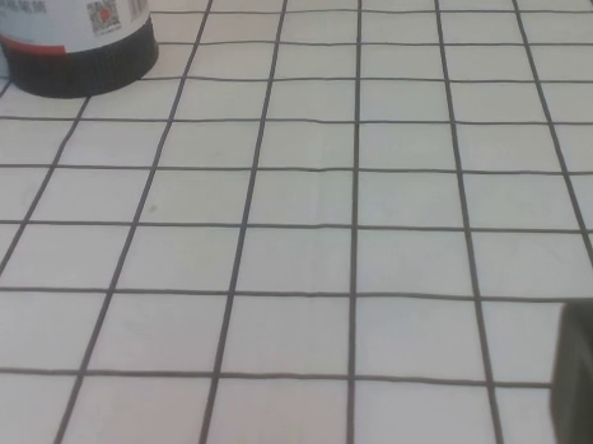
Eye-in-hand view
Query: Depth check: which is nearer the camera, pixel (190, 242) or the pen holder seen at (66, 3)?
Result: Pixel (190, 242) sits closer.
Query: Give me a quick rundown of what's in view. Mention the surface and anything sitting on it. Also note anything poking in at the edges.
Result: White surface with a dark grid pattern, mostly empty. A round container with a black base and a printed label is at the top left, cut off by the frame. A blurry dark grey shape, likely part of the gripper, pokes in at the lower right edge.
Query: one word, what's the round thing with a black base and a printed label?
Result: container
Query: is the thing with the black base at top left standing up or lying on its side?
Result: standing upright
